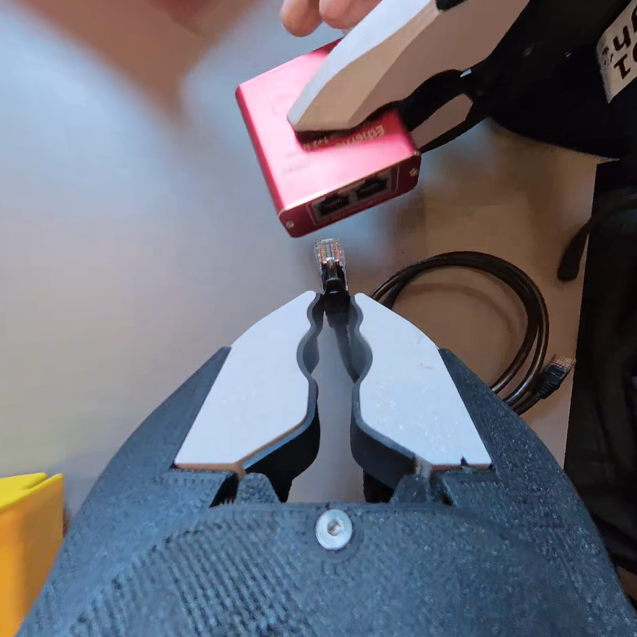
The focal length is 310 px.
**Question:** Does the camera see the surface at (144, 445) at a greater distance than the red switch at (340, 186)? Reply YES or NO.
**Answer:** NO.

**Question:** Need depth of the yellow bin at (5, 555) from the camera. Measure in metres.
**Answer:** 0.113 metres.

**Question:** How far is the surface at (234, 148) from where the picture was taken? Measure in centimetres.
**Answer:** 18.8 centimetres.

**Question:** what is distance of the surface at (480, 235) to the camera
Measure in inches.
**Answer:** 8.6 inches.

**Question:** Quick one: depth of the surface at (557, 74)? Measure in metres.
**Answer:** 0.207 metres.

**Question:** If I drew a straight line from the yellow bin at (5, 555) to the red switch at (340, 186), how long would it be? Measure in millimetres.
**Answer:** 174 millimetres.

